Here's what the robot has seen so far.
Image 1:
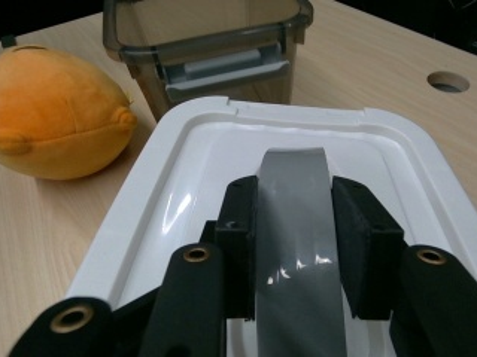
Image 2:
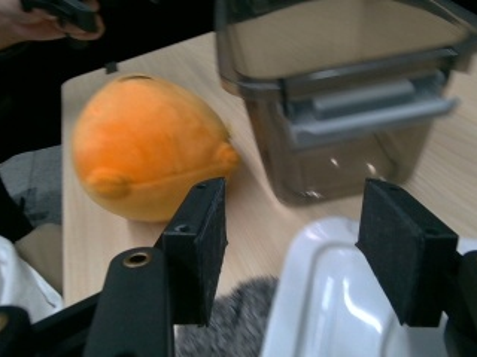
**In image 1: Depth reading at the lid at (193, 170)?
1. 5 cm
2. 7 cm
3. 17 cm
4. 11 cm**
3

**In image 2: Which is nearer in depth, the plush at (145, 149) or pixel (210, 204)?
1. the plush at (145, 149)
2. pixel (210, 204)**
2

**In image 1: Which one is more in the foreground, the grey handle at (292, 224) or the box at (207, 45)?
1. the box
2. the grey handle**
2

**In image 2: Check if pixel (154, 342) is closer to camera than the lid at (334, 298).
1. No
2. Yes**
2

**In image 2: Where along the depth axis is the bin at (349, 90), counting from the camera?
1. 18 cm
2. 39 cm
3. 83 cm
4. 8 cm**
1

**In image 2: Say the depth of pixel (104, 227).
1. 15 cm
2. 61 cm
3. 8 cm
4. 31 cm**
4

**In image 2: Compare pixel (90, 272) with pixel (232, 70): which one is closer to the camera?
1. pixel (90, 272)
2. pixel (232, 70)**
2

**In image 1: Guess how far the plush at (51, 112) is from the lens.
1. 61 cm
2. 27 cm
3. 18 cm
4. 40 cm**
2

